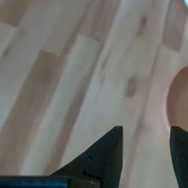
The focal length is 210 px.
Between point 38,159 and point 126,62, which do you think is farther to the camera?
point 126,62

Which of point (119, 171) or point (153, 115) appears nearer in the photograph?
point (119, 171)

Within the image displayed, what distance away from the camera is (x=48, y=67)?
0.331 m

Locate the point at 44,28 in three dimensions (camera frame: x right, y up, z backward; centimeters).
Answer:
(-7.5, 10.3, -34.9)

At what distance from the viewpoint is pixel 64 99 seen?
0.320 metres

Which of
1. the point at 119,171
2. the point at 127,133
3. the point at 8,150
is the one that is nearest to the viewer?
the point at 119,171

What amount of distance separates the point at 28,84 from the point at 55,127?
74mm

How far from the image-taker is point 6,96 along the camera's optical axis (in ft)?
1.025

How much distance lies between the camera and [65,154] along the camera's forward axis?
0.298 meters

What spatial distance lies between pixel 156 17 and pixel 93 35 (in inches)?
5.13

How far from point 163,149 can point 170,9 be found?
0.269 metres

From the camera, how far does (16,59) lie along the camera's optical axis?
0.330 m

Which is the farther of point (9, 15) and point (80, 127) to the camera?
point (9, 15)

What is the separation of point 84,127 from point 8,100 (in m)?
0.109

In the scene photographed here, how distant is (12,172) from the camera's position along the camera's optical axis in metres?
0.286

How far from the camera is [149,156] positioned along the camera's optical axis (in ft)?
1.011

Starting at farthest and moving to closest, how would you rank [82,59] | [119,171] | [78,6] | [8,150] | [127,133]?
[78,6] > [82,59] > [127,133] > [8,150] > [119,171]

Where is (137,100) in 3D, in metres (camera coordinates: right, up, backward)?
(0.071, -0.011, -0.332)

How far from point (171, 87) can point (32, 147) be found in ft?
0.755

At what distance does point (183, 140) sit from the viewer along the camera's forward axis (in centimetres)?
8.1

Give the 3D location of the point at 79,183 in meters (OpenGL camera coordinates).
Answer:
(-0.003, -0.017, -0.040)

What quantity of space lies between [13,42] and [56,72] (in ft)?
0.256

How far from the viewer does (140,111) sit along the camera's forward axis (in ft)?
1.073
